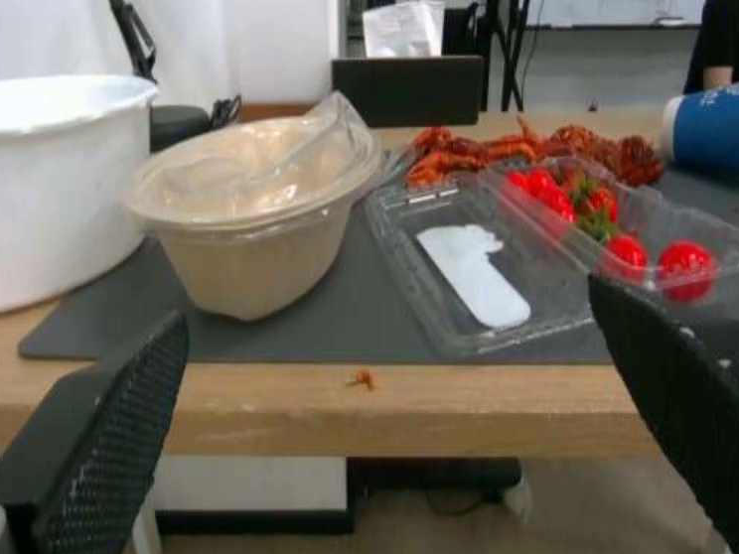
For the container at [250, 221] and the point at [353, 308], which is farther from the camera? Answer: point at [353, 308]
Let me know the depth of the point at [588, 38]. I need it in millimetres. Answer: 2823
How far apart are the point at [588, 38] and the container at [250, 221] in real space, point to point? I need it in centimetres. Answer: 306
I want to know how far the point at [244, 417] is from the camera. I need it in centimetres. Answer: 23
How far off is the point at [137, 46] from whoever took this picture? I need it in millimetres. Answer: 657
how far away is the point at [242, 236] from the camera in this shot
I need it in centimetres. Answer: 23
